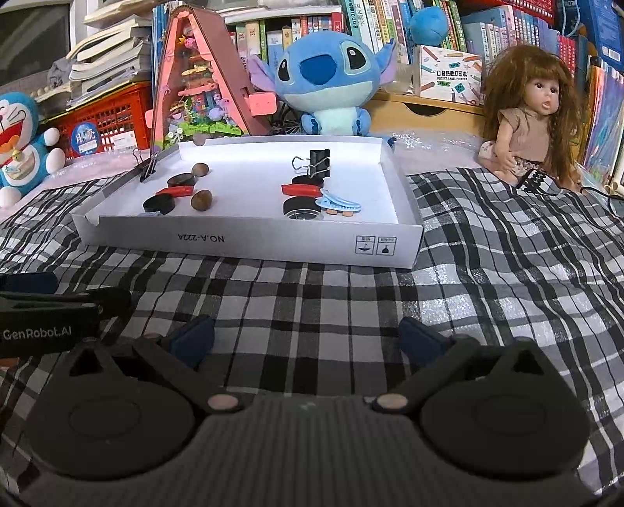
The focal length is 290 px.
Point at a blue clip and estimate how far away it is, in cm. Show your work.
Location: (330, 203)
Edge pixels: (318, 198), (354, 212)
Size in pixels = √((354 − 318)² + (212 − 198)²) = 39 px
True size ≈ 3.4 cm
Distance from the camera = focal length × true size ÷ size in pixels = 290 × 3.4 ÷ 39 = 25.3 cm
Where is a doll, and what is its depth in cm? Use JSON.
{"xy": [529, 104], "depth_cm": 30.1}
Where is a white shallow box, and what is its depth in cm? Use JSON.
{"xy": [245, 224], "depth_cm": 18.9}
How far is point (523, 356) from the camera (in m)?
0.064
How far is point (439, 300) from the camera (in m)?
0.166
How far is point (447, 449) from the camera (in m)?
0.038
